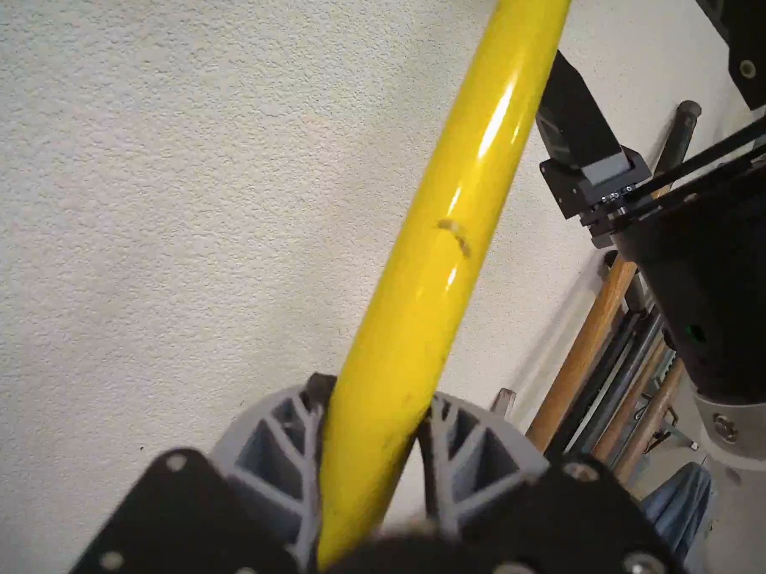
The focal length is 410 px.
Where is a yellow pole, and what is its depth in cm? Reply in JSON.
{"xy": [393, 368], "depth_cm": 10.3}
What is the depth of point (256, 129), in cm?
28.0
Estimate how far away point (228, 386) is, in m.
0.33
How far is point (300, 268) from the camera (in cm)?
33.7
